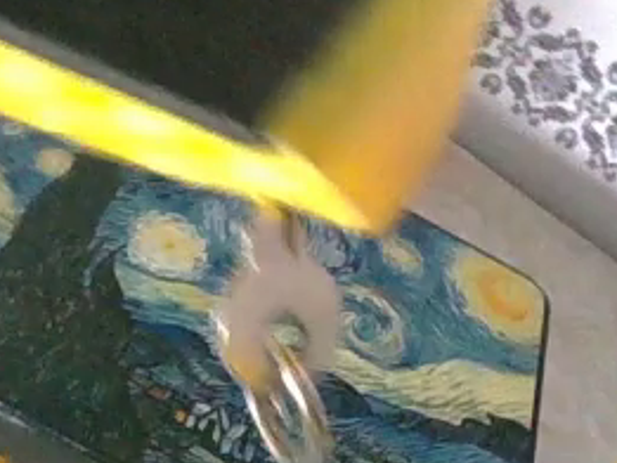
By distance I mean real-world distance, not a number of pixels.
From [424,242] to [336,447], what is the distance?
0.12 m

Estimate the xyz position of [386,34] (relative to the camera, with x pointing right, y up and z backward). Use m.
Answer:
(0.006, 0.015, -0.070)

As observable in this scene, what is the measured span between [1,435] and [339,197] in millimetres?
237

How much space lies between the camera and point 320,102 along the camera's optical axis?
0.219 ft

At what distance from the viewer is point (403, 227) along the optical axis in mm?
404

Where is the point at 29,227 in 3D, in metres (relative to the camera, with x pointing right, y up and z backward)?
(-0.097, 0.002, -0.323)

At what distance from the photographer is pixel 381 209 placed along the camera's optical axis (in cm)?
8.8

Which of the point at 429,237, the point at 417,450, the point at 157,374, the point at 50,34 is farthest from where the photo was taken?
the point at 429,237

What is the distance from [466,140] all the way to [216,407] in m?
0.37

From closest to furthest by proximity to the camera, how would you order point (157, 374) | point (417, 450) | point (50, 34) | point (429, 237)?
1. point (50, 34)
2. point (157, 374)
3. point (417, 450)
4. point (429, 237)

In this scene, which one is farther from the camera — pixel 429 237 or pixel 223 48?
pixel 429 237

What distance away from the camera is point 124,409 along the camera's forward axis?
29.4cm

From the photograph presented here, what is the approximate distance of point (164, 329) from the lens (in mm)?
319

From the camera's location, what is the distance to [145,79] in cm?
6.0

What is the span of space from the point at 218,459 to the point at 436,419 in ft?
0.28

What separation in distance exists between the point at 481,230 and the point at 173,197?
26.3 centimetres

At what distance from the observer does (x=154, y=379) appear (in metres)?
0.30

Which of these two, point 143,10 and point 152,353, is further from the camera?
point 152,353

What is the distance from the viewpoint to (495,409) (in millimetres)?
357

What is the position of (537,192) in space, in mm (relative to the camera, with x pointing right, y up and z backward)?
(152, 26, -619)

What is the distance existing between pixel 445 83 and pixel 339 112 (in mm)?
22

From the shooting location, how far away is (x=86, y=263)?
1.060 feet

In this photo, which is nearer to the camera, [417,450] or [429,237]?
[417,450]
